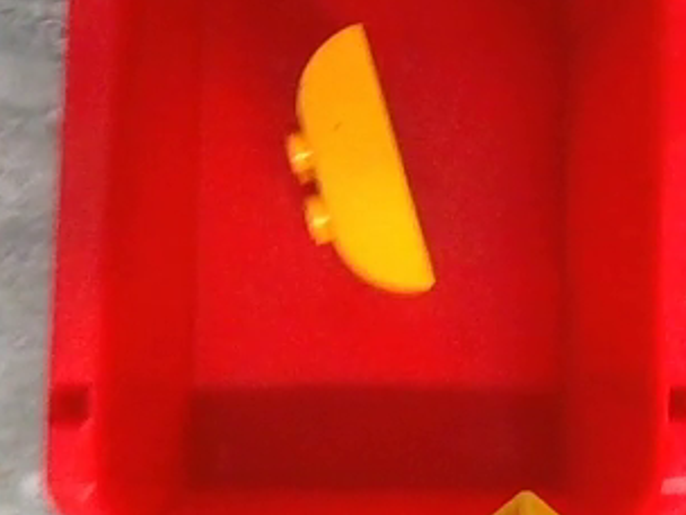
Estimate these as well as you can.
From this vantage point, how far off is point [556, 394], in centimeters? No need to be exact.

24 centimeters

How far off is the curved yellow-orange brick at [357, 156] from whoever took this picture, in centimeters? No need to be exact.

21 centimeters

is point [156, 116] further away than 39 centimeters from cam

no

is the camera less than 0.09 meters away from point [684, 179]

no

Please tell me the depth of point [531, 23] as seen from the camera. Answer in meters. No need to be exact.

0.24 meters

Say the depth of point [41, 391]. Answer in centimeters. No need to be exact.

24 centimeters

